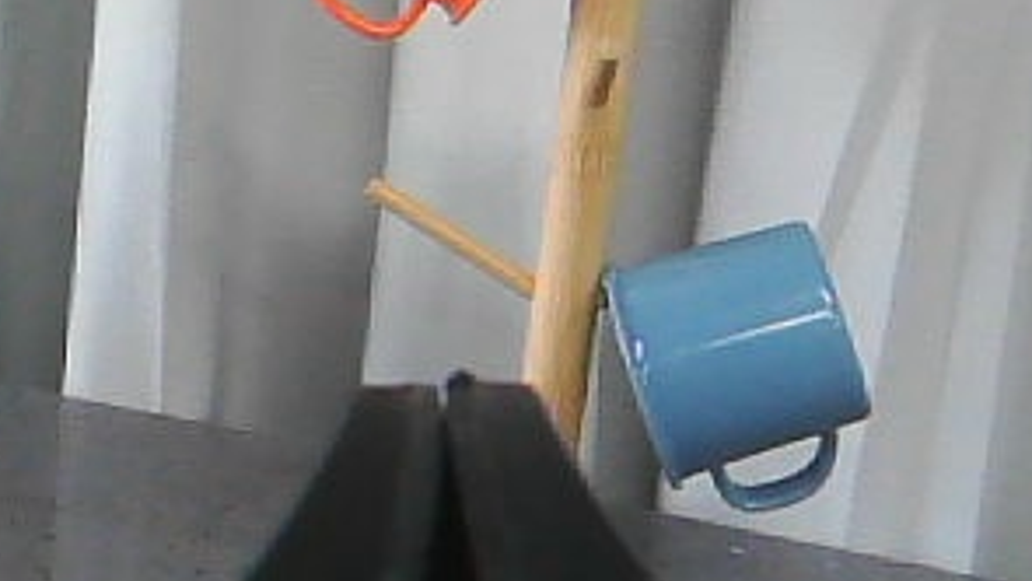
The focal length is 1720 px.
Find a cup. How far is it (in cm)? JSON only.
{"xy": [732, 327], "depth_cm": 53.1}
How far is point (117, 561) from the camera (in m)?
0.632
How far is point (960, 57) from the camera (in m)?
0.648
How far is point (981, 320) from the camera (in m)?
0.677
